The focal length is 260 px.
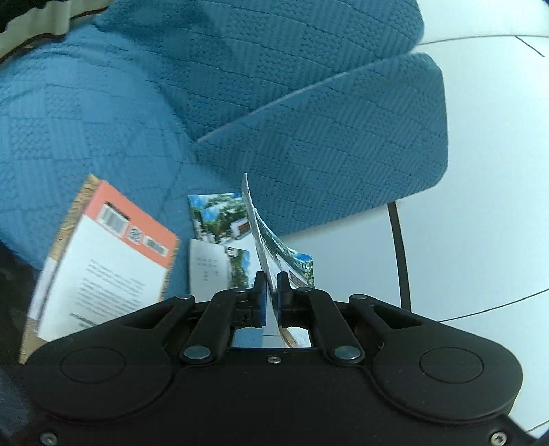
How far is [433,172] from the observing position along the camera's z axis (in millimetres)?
542

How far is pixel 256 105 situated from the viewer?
457 mm

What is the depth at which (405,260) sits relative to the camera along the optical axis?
0.62m

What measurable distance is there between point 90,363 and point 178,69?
0.51 m

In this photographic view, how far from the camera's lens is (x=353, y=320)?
88mm

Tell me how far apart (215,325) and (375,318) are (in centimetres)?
5.2

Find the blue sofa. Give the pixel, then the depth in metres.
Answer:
[308,120], 0.447 metres

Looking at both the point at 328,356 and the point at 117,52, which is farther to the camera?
the point at 117,52

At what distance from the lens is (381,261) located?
65.1 cm

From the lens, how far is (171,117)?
470mm

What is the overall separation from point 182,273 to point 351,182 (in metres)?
0.41

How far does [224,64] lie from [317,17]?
0.606 feet

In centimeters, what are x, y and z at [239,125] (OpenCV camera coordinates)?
(-6.3, -17.7, 46.0)

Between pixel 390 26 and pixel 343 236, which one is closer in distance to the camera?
pixel 390 26

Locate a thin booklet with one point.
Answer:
(255,223)

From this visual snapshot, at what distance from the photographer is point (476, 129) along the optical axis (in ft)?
2.05

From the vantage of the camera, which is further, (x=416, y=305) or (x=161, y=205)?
(x=416, y=305)

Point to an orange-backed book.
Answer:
[113,260]

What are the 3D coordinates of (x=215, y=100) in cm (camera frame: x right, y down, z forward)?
(-11.2, -22.9, 45.5)

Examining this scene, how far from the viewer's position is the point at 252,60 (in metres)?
0.40
